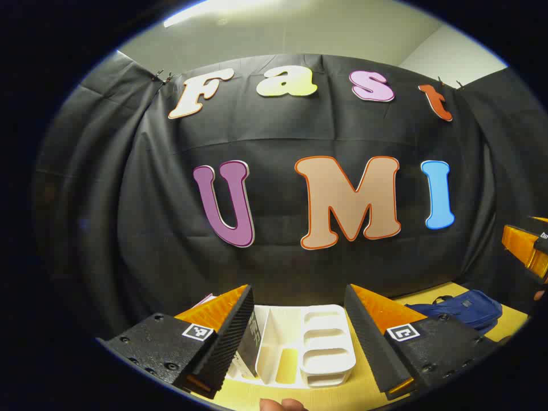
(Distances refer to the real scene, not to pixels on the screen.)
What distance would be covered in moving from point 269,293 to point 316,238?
29.6cm

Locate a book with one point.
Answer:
(248, 345)

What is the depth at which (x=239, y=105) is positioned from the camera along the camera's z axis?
0.631m

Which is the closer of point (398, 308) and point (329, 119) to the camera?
point (398, 308)

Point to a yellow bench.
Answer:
(289, 397)

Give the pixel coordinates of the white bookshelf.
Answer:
(329, 348)

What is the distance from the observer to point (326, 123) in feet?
1.852

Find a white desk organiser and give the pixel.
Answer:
(306,345)

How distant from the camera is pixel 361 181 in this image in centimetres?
52.8

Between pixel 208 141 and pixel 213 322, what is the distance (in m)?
0.695

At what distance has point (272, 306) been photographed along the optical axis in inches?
15.49

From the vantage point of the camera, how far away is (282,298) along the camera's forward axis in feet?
1.929

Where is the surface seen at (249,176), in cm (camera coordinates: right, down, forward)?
(-8.2, -10.8, 59.6)

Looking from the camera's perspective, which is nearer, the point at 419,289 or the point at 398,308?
the point at 398,308

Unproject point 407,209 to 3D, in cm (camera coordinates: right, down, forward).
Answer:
(47.0, 1.4, 52.0)

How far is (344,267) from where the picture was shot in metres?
0.555

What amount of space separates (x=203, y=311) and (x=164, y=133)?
34.85 inches

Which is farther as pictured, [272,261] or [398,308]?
[272,261]

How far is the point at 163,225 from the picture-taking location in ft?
2.098

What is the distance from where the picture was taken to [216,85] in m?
0.695

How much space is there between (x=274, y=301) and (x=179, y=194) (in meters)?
0.579
